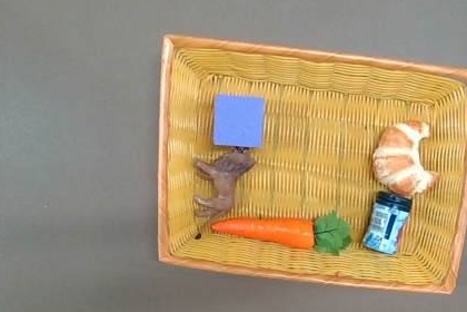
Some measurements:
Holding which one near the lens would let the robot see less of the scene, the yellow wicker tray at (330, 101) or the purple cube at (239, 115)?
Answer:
the yellow wicker tray
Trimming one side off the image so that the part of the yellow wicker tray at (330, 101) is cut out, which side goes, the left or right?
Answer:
right
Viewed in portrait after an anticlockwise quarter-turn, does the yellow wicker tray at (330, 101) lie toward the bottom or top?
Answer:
top
